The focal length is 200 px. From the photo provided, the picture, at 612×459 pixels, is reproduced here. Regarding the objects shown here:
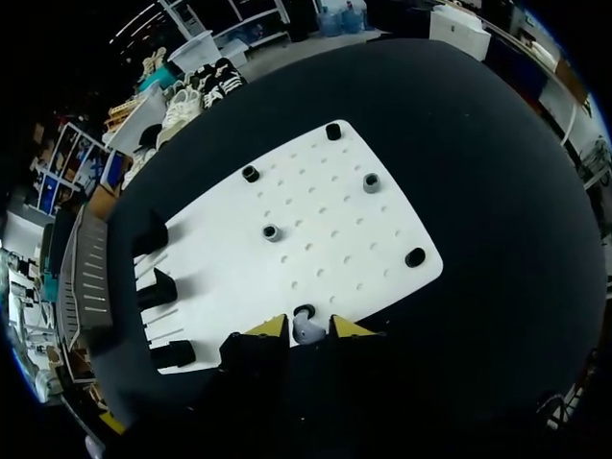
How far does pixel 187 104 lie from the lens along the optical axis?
24.47 inches

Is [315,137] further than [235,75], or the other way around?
[235,75]

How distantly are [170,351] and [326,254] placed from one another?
0.16 m

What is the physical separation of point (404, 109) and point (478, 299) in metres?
0.19

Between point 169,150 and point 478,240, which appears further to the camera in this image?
point 169,150

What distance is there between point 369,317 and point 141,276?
0.25 m

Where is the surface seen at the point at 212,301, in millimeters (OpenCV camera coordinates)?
(-78, 59, 149)

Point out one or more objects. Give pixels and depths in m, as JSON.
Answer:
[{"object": "board", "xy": [314, 220], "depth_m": 0.147}, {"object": "small grey earbud", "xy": [305, 329], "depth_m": 0.092}]

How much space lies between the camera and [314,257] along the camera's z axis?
0.14m

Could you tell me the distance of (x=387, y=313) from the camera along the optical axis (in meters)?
0.12

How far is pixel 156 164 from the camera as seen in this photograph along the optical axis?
0.26m

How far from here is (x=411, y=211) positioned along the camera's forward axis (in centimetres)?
13.1

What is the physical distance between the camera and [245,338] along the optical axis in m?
0.08

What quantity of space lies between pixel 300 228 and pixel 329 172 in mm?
50

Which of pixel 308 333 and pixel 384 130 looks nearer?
pixel 308 333

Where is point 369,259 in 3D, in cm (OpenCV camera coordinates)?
(4.2, 2.0, 12.9)

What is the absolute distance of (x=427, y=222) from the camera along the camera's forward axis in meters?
0.13

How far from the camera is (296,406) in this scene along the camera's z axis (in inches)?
4.52
